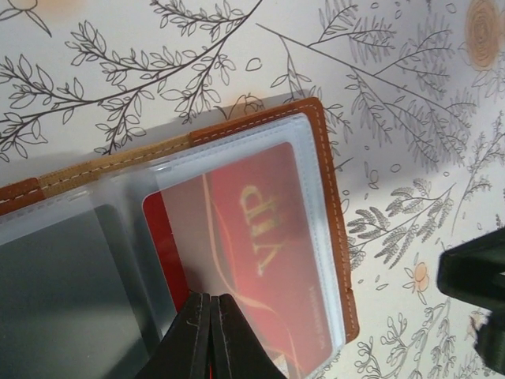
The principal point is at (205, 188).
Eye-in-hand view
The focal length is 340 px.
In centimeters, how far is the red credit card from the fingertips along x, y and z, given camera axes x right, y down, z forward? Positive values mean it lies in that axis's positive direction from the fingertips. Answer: (0.6, -2.2, 0.7)
